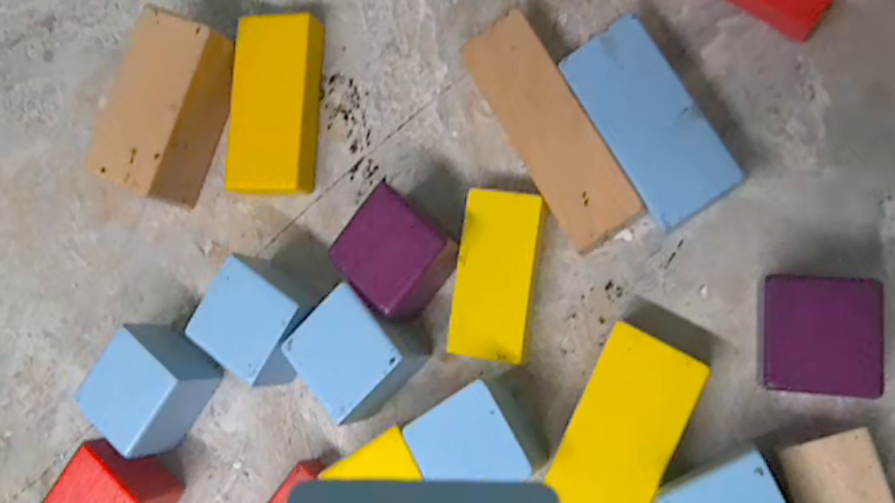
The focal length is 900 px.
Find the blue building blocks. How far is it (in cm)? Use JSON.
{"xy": [348, 351], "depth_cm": 27.5}
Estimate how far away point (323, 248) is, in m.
0.317
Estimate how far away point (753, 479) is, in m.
0.238
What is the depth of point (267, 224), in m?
0.324
